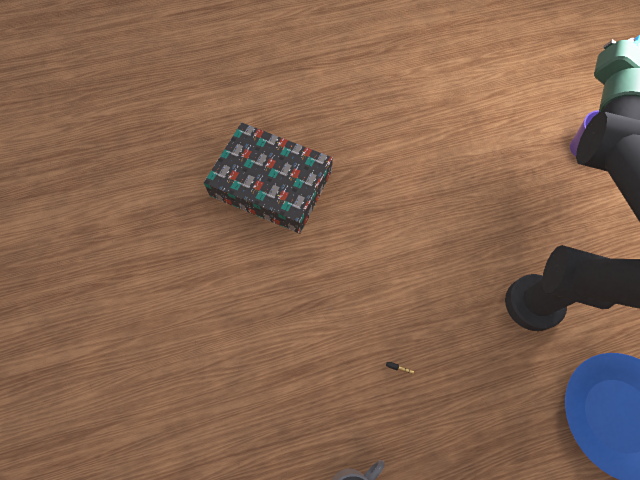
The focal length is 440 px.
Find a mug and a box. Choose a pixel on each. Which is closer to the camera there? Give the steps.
Mug: at (352, 472), depth ≈ 69.1 cm
Box: at (269, 177), depth ≈ 89.3 cm
Comparison: 69.1 < 89.3
Answer: mug
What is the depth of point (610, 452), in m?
0.755
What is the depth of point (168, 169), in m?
0.966
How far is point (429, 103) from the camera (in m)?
1.039
